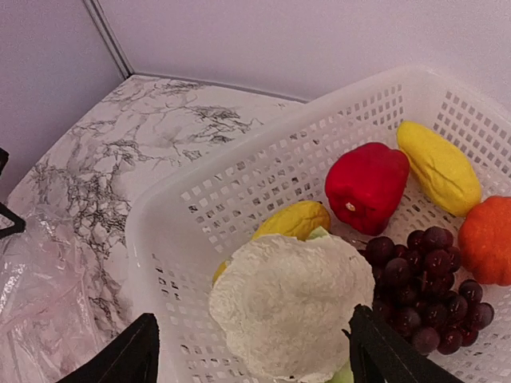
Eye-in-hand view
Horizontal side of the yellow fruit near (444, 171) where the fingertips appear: left
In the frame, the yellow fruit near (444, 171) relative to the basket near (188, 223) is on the right.
